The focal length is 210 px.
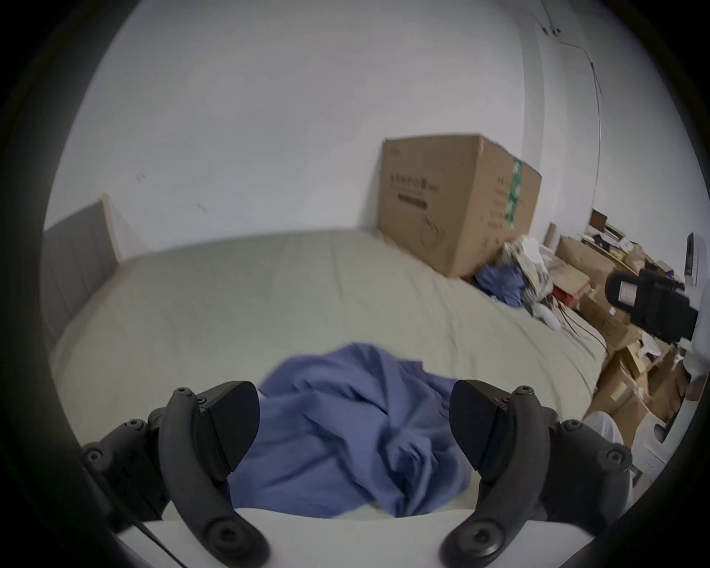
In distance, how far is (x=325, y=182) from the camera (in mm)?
962

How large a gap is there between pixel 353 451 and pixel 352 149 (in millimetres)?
1137

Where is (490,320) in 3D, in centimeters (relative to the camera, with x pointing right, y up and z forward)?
(38.0, -9.9, 50.6)

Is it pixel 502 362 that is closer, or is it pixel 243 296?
pixel 502 362

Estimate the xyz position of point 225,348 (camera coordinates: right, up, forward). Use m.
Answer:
(-0.260, -0.128, 0.357)

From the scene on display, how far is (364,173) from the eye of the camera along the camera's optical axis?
1005 millimetres

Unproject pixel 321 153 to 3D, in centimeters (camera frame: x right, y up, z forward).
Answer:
(-16.3, 63.2, 87.6)

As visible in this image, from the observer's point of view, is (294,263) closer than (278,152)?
Yes

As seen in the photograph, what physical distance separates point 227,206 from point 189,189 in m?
0.217

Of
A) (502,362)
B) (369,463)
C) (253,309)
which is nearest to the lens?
(369,463)

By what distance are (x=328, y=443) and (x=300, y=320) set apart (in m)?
0.278

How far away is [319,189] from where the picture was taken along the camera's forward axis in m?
0.969

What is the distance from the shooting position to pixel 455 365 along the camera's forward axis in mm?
372

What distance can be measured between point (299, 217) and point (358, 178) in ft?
1.208

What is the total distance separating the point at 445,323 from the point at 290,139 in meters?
0.974

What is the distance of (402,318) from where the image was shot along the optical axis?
1.605 ft

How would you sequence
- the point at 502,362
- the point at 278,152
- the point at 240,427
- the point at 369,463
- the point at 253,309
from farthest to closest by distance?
1. the point at 278,152
2. the point at 253,309
3. the point at 502,362
4. the point at 369,463
5. the point at 240,427

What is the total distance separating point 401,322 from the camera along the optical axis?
1.569 feet

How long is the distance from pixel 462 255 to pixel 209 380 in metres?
0.793

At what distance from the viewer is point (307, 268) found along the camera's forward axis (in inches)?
26.37

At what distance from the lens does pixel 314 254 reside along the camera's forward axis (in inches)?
30.31

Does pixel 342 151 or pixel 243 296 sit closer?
pixel 243 296

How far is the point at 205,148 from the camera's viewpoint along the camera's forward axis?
64.8 cm
